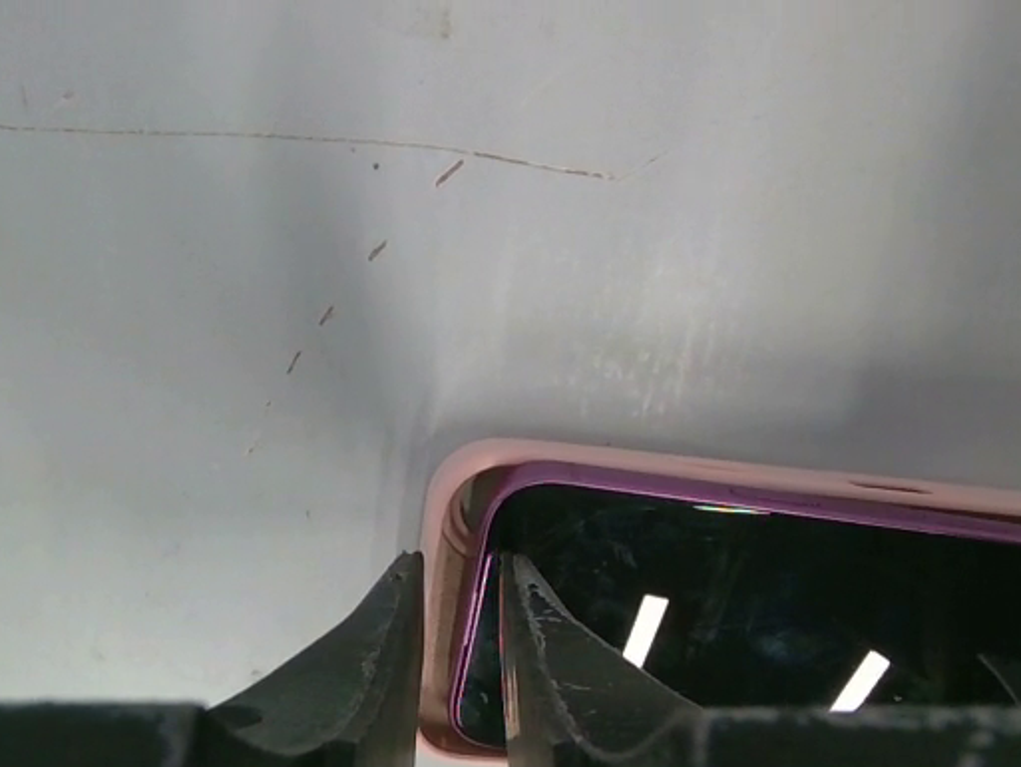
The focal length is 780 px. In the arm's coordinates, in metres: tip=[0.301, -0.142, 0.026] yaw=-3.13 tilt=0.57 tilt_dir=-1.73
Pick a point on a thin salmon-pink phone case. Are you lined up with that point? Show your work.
Thin salmon-pink phone case: pixel (623, 463)
Going straight down, the gripper lands at: (452, 542)
Offset right in the picture: about 0.036 m
Offset up in the picture: about 0.015 m
Picture right, in the arm's axes = (cos(yaw), sin(yaw)) = (cos(-3.13), sin(-3.13)) = (-1.000, -0.012)
Picture up, in the arm's axes = (-sin(yaw), cos(yaw)) = (0.012, -1.000)
Move = offset right * picture right + offset up * picture up = 0.036 * (-1.000, -0.012) + 0.015 * (0.012, -1.000) = (-0.036, -0.015) m
New position = tip + move = (0.301, -0.142) + (-0.036, -0.015) = (0.265, -0.157) m
Distance to move = sqrt((-0.036)^2 + (-0.015)^2) = 0.039 m
Lined up (within 0.02 m)? 0.039 >= 0.02, so no
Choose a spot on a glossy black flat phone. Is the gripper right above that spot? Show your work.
Glossy black flat phone: pixel (725, 598)
Going straight down, the gripper lands at: (452, 542)
Offset right in the picture: about 0.057 m
Offset up in the picture: about -0.014 m
Picture right, in the arm's axes = (cos(yaw), sin(yaw)) = (cos(-3.13), sin(-3.13)) = (-1.000, -0.012)
Picture up, in the arm's axes = (-sin(yaw), cos(yaw)) = (0.012, -1.000)
Move = offset right * picture right + offset up * picture up = 0.057 * (-1.000, -0.012) + (-0.014) * (0.012, -1.000) = (-0.057, 0.013) m
New position = tip + move = (0.301, -0.142) + (-0.057, 0.013) = (0.244, -0.129) m
Distance to move = sqrt((-0.057)^2 + 0.013^2) = 0.058 m
Lined up (within 0.02 m)? 0.058 >= 0.02, so no
